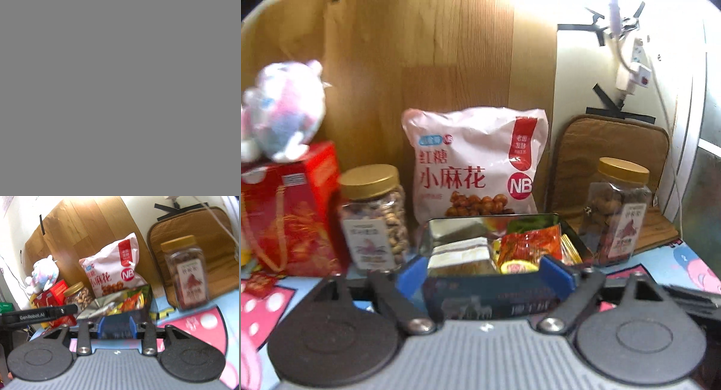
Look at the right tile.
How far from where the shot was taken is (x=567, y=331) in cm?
5.4

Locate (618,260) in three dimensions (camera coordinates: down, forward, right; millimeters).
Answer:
(95, 335, 231)

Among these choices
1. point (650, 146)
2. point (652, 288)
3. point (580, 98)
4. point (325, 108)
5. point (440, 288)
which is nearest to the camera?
point (652, 288)

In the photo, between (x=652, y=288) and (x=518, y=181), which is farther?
(x=518, y=181)

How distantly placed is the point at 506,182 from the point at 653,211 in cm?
45.9

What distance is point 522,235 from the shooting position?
32.6 cm

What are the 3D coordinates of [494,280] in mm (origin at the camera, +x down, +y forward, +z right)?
(77, 222, 9)

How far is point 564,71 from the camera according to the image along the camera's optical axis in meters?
0.338

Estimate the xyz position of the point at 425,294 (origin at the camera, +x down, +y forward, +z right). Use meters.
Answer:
(0.095, 0.222, -0.066)

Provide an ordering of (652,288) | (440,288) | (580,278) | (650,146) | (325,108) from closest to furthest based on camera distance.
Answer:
(652,288) < (580,278) < (440,288) < (325,108) < (650,146)

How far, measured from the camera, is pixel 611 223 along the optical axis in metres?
0.308

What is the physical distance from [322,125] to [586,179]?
1.703 feet

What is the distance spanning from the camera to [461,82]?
318 millimetres

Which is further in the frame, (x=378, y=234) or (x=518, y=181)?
(x=518, y=181)

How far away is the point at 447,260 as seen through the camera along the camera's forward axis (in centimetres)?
24.2

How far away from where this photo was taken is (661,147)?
1.423 ft

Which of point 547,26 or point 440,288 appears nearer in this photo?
point 440,288

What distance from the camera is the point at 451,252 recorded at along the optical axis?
0.264 meters

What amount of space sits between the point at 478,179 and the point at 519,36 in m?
0.255

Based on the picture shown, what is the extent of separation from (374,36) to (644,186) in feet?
1.620

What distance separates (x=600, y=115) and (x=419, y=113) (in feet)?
1.110

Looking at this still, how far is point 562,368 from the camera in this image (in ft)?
0.128

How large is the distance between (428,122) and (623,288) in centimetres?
31.8
